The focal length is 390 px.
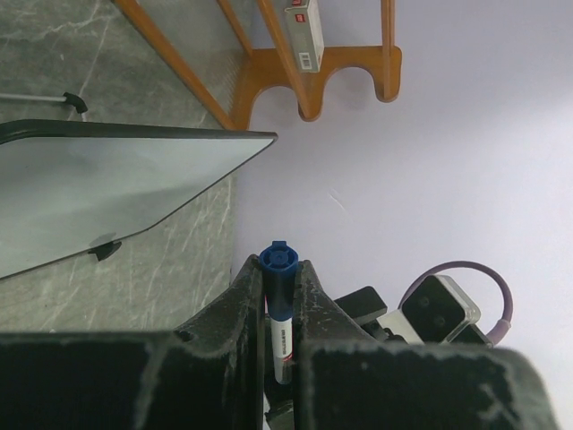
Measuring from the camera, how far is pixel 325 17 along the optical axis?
802 mm

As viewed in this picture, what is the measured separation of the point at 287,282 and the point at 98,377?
8.6 centimetres

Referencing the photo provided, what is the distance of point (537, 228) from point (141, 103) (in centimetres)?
69.2

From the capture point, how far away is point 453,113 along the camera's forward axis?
0.728 meters

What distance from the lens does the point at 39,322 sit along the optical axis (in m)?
0.378

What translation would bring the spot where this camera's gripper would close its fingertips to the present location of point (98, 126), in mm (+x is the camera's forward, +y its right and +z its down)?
(26, -83, -58)

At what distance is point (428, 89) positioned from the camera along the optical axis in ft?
2.434

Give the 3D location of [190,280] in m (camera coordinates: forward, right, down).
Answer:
(0.650, -0.160, 0.110)

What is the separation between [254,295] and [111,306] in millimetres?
433

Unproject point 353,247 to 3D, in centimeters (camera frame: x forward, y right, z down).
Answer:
(78.3, 13.6, 6.6)

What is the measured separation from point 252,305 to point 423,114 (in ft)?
2.424

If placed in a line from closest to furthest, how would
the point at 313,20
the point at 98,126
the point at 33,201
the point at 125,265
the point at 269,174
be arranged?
1. the point at 98,126
2. the point at 33,201
3. the point at 125,265
4. the point at 313,20
5. the point at 269,174

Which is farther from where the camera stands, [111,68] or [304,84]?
[304,84]

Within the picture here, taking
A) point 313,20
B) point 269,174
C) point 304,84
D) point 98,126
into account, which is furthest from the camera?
point 269,174

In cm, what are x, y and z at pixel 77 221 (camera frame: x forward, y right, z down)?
(28.7, -15.3, 0.5)

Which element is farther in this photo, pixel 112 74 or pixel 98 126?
pixel 112 74

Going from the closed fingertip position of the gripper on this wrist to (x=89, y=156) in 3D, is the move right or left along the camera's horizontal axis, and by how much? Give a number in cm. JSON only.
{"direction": "left", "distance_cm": 9.5}

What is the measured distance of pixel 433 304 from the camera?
0.274 m

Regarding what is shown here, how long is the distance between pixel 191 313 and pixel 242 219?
254mm

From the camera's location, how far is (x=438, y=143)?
28.97 inches

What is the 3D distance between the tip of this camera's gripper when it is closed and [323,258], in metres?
0.660

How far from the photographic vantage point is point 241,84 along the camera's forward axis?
75.0 cm

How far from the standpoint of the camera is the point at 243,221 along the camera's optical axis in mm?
849

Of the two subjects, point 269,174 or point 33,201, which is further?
point 269,174

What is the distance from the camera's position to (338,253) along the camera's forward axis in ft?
2.595

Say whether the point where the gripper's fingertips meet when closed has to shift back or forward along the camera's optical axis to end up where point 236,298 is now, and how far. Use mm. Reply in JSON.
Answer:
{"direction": "back", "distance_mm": 50}

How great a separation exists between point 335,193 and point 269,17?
15.62 inches
